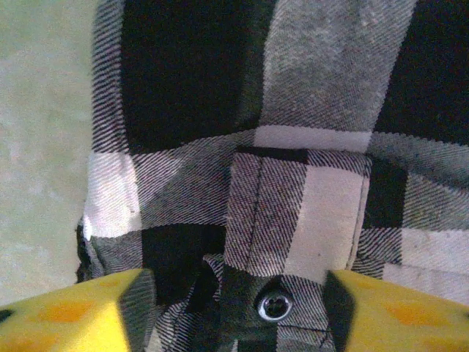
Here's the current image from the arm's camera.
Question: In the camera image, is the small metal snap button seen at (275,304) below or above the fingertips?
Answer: Below.

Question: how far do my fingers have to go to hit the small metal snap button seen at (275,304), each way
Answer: Right: 0.5 inches / down: 0.4 inches / back: 0.2 inches.

